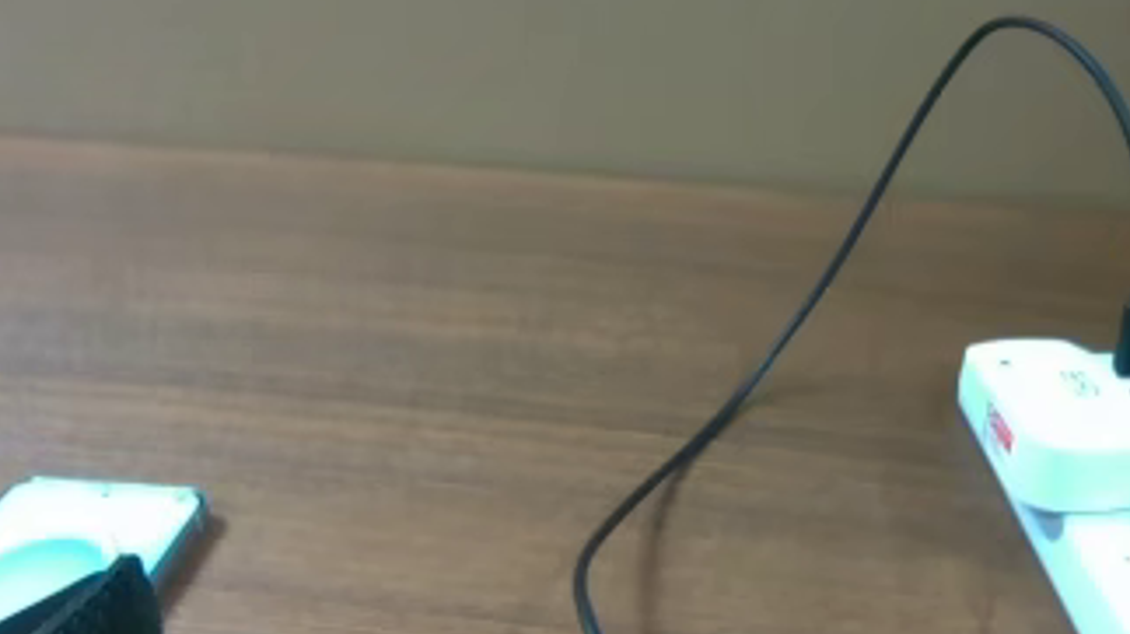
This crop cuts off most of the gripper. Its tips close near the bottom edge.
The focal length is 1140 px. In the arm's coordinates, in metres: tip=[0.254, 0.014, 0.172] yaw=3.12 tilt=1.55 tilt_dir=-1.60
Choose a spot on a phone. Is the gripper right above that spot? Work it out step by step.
Phone: at (61, 527)
Spot straight below the gripper: below the picture
Gap right in the picture ~ -0.198 m
Gap up in the picture ~ 0.210 m
Picture right, in the arm's axes = (cos(yaw), sin(yaw)) = (cos(3.12), sin(3.12)) = (-1.000, 0.022)
Picture up, in the arm's axes = (-sin(yaw), cos(yaw)) = (-0.022, -1.000)
Move = gap right * picture right + gap up * picture up = -0.198 * (-1.000, 0.022) + 0.210 * (-0.022, -1.000) = (0.193, -0.214) m
New position = tip + move = (0.254, 0.014) + (0.193, -0.214) = (0.447, -0.200) m
Length of the move = sqrt(0.193**2 + (-0.214)**2) = 0.288 m
Lined up (within 0.02 m)? 0.288 >= 0.02, so no
